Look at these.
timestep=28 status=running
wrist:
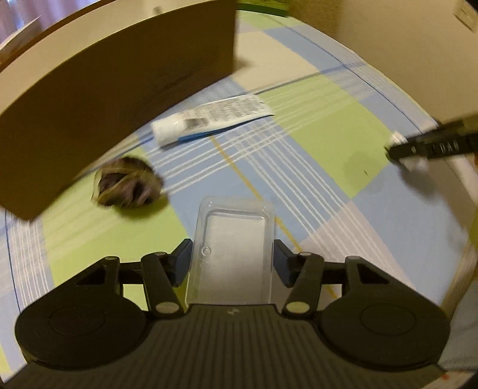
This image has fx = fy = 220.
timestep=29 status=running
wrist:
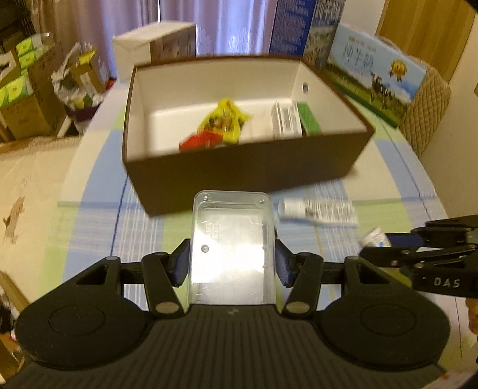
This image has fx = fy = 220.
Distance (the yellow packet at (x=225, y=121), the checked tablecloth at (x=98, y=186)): 25 centimeters
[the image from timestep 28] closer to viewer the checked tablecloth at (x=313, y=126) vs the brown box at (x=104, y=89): the brown box
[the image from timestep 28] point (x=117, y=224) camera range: 18 centimeters
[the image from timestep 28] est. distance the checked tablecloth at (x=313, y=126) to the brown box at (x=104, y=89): 23 centimeters
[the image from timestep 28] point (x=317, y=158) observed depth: 22 centimeters
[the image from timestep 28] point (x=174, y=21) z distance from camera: 16 centimeters
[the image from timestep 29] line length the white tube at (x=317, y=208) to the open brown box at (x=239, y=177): 13 centimeters
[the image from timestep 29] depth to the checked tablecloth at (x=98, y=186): 31 centimeters
